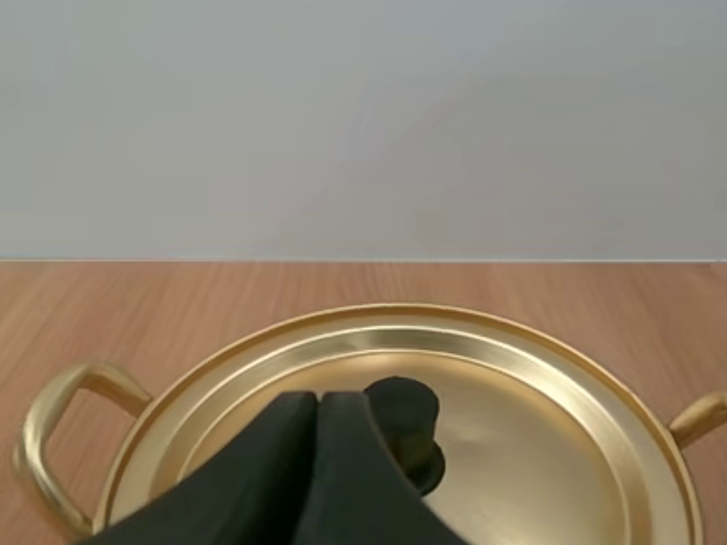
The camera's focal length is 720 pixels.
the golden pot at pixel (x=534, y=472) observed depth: 21.9 centimeters
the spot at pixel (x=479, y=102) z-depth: 39.0 centimeters
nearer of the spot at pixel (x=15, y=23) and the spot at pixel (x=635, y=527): the spot at pixel (x=635, y=527)
